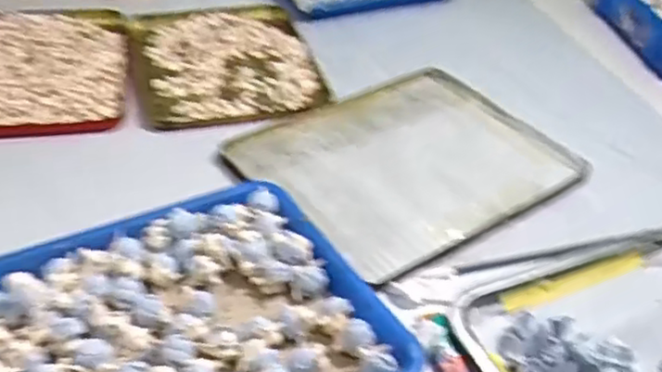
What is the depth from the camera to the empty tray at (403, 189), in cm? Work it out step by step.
Edge pixels: (219, 147), (588, 173)
True span parallel to the image plane ≈ 36.4 cm
Apparent span = √((588 - 219)² + (173 - 147)²) = 370 px
Focal length ≈ 690 px
Distance from the camera = focal length × true span / apparent span = 690 × 36.4 / 370 = 67.9 cm
